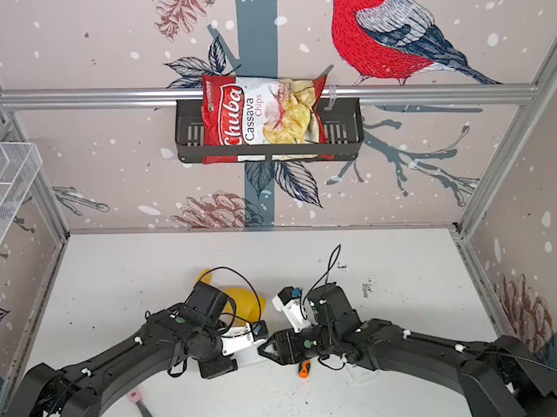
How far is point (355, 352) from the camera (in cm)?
68.5
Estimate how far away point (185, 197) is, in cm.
119.9
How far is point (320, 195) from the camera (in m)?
1.207
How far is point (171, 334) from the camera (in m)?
0.626
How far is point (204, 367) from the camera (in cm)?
80.1
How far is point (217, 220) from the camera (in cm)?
126.2
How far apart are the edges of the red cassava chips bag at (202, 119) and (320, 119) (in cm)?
24.8
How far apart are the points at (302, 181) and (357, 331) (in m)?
0.580
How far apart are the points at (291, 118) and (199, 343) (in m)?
0.509
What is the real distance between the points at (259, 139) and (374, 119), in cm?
32.4
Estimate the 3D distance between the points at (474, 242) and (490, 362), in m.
0.858
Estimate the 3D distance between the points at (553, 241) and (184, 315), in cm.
81.4
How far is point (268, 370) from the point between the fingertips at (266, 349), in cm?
7.9
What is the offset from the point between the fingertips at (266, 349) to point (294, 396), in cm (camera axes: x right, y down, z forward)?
6.1, 10.6, 1.6
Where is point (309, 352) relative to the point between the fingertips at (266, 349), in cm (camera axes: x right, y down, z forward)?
7.5, -1.3, -9.8
